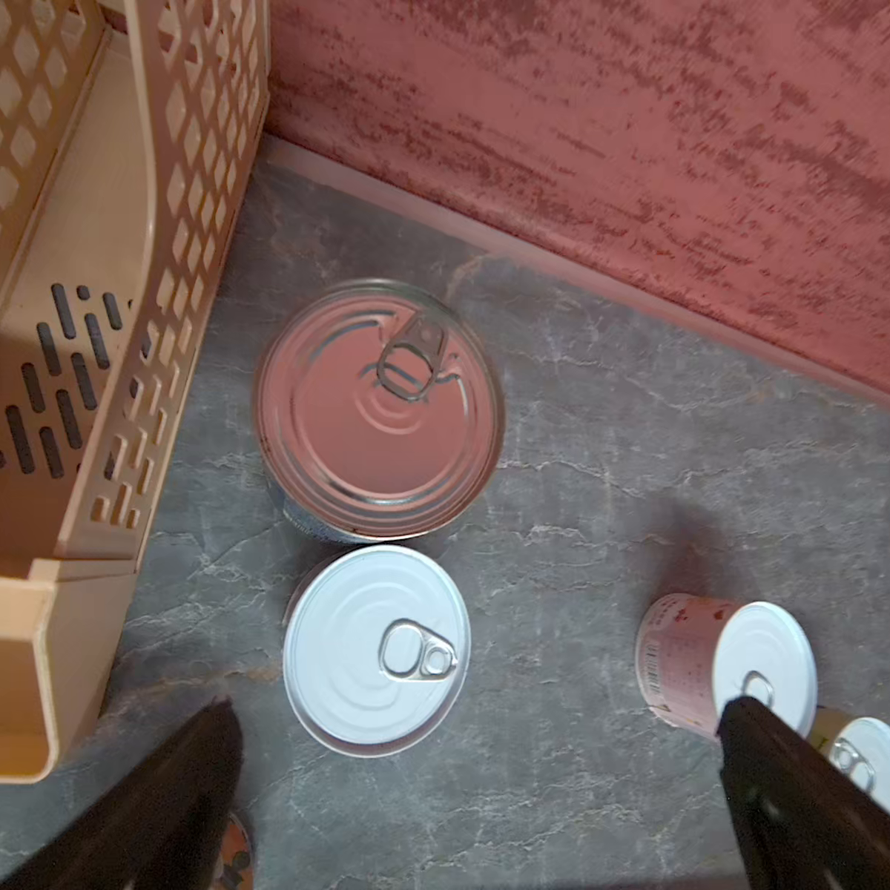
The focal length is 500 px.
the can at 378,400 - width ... 8.5 cm
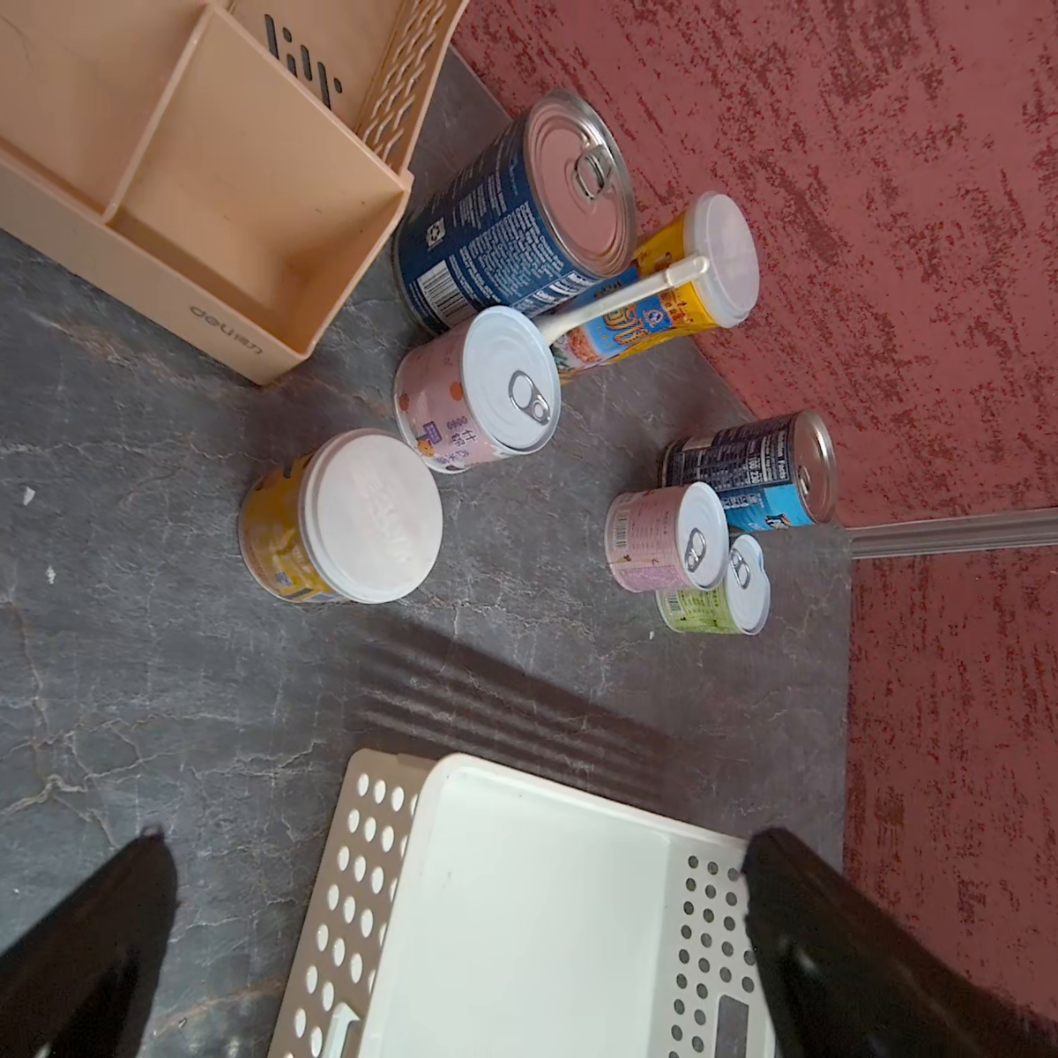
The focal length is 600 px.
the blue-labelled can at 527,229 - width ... 8.5 cm
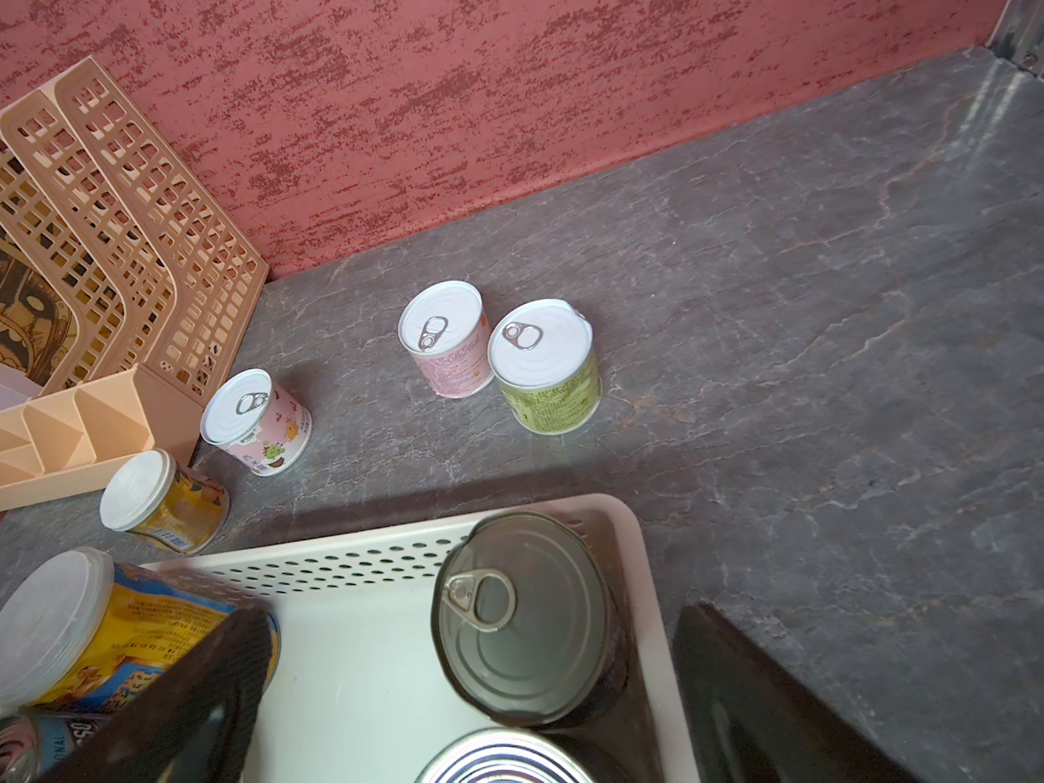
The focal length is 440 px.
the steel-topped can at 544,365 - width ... 6.7 cm
